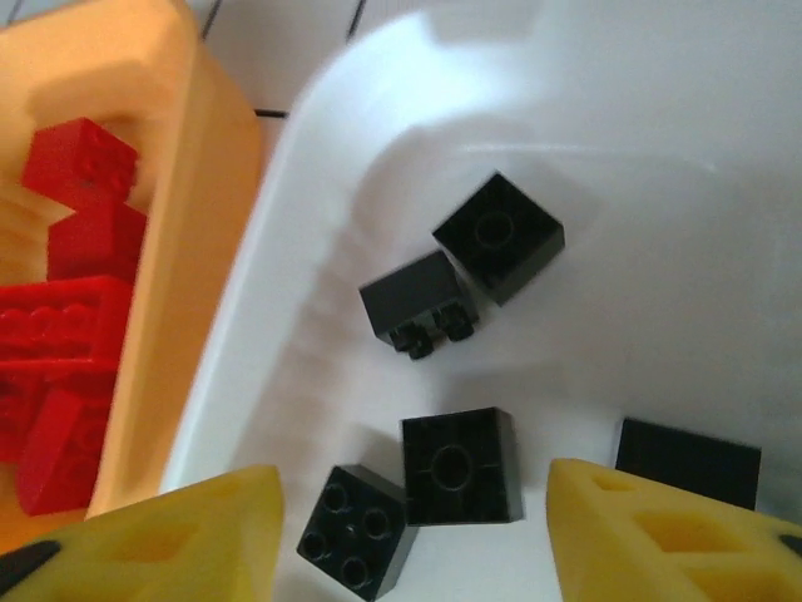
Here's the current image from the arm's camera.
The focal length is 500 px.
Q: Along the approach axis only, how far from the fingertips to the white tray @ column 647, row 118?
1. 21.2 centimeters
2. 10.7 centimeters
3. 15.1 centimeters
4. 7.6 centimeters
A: 2. 10.7 centimeters
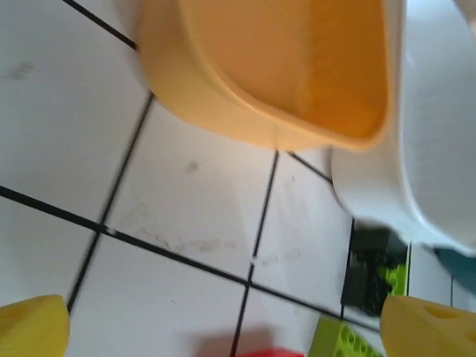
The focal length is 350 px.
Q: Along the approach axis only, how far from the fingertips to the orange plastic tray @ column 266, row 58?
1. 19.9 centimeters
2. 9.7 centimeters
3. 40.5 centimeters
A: 1. 19.9 centimeters
